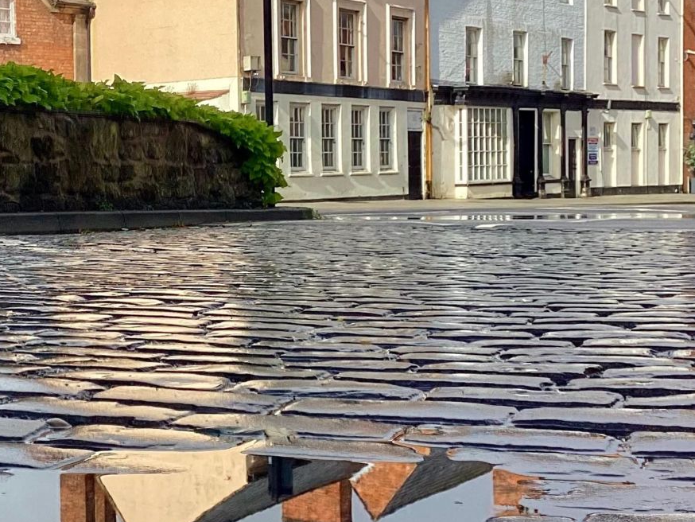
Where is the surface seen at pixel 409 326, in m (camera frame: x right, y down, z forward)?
(0.27, 0.29, 6.22)

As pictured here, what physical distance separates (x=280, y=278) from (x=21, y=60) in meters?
26.6

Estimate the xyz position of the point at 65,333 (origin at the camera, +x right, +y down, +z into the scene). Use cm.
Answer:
(-118, 30, 585)

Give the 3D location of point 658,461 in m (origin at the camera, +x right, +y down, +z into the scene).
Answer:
(0.70, 0.45, 3.29)

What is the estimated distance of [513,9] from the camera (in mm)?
44901

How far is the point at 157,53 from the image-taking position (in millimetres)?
35742

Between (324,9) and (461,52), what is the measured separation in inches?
274

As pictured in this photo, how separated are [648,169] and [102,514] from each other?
172 feet

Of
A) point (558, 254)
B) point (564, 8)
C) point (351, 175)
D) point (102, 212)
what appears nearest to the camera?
point (558, 254)

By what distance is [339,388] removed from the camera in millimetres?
4329

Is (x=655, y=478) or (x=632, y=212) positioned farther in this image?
(x=632, y=212)

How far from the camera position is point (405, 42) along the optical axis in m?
40.7

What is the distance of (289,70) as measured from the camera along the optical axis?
36.1 metres

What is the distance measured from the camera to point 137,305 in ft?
23.6

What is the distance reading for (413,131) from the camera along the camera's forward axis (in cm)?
4106

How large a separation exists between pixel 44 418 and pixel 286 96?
32.5 metres

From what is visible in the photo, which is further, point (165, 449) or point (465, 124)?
point (465, 124)

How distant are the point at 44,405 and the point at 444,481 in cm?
139

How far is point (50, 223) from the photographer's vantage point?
1594 centimetres

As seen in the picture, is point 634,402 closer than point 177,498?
No

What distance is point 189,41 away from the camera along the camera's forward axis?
35.1m

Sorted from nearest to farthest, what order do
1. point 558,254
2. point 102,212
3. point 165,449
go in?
point 165,449 → point 558,254 → point 102,212

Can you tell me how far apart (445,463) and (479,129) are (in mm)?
40316
